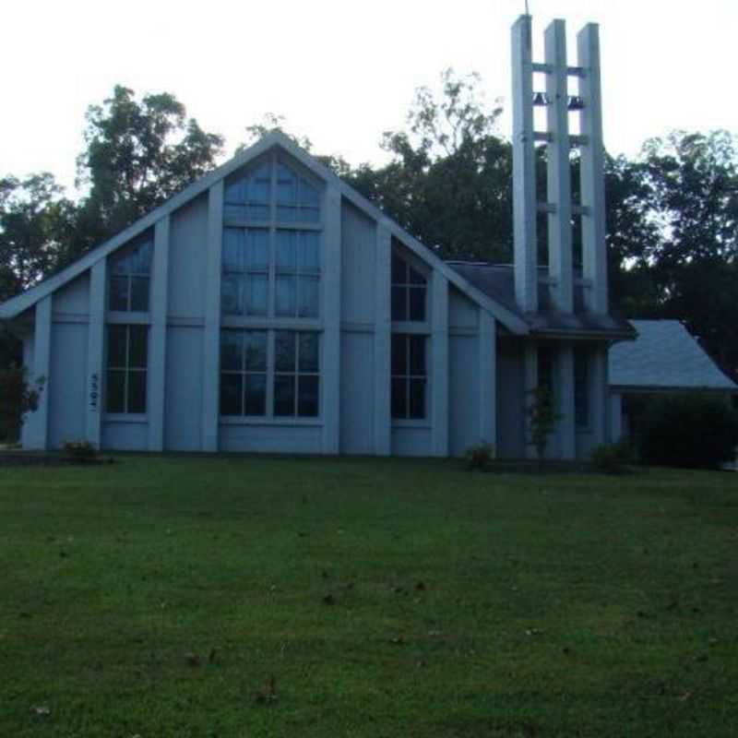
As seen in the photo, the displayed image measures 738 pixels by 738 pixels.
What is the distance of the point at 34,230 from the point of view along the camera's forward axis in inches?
2055

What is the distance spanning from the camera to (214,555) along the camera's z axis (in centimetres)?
940

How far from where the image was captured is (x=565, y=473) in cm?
2259

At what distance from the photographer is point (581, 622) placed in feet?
23.6

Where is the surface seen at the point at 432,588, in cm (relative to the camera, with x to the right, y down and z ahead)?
(47, 164, 818)

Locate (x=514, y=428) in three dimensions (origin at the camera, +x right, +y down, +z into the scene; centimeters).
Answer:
(418, 171, 3148)

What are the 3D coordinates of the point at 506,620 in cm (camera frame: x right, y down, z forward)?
(90, 165, 717)

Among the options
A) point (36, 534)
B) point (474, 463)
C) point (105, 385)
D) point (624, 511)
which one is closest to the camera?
point (36, 534)

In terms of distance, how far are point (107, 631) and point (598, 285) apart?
26.9 metres

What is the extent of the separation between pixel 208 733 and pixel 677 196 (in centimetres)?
5759

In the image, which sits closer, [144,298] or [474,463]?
[474,463]

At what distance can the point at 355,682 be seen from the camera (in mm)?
5672

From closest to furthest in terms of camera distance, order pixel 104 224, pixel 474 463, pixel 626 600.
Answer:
pixel 626 600, pixel 474 463, pixel 104 224

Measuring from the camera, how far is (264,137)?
96.2 ft

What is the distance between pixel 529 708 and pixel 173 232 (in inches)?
999

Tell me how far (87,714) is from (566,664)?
2630mm

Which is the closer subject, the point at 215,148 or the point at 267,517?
the point at 267,517

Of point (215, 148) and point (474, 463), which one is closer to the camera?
point (474, 463)

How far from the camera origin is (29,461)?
22.3m

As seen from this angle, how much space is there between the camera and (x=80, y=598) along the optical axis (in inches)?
296

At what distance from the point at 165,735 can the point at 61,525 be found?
275 inches

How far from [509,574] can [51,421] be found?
2203cm

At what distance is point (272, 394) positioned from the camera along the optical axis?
2953 cm
